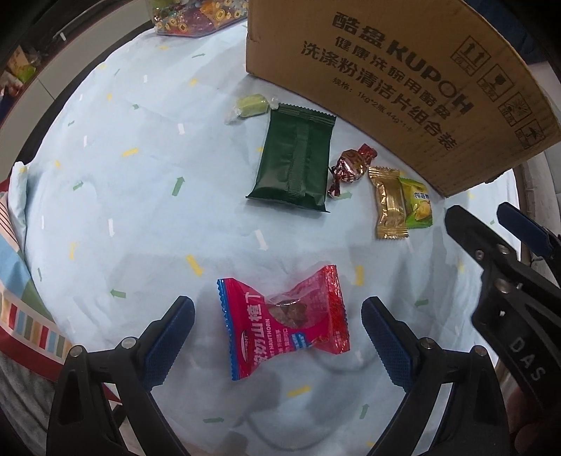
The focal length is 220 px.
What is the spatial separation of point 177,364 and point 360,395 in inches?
5.28

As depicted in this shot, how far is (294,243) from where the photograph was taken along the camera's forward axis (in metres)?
0.138

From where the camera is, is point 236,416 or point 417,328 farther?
point 417,328

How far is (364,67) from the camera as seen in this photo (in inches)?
4.01

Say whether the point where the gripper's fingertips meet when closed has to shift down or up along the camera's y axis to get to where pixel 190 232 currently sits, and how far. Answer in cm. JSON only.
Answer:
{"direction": "up", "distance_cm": 3.9}

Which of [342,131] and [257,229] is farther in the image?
[342,131]

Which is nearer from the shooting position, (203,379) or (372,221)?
(203,379)

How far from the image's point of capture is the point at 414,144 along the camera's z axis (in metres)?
0.137

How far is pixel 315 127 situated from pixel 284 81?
0.056m

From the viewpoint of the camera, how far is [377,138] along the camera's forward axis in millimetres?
158

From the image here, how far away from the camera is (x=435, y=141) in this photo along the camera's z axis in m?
0.119

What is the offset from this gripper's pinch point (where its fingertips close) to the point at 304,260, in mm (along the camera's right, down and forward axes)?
(17, -20, 7)

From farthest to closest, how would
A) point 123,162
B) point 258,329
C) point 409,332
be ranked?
1. point 123,162
2. point 258,329
3. point 409,332

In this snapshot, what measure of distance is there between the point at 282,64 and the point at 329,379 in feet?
0.794

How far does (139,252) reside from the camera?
0.412 feet

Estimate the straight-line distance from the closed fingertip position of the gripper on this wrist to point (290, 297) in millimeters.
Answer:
12

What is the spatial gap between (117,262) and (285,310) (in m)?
0.121

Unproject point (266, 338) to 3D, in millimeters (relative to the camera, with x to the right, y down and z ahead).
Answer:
(-6, 50, 100)

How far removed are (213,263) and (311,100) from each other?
156mm

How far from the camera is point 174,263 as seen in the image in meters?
0.127

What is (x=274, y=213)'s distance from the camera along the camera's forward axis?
14.0 cm

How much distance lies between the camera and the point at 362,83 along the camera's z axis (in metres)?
0.115

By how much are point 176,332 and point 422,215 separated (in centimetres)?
18.3

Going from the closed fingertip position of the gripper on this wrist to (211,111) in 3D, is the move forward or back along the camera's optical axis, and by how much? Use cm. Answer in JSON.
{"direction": "forward", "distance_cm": 2.0}

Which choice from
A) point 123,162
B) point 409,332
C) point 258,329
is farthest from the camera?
point 123,162

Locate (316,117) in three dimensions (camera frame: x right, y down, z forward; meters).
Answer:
(0.031, -0.096, 0.151)

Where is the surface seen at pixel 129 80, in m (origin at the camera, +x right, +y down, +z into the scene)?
(-0.169, -0.179, 0.150)
